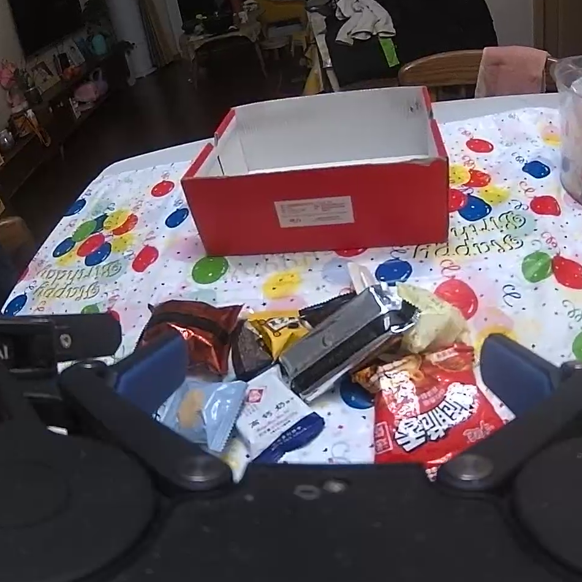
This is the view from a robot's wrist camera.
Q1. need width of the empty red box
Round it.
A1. Around 0.28 m

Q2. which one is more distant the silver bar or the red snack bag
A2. The silver bar

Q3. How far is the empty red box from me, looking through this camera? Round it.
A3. Around 0.47 m

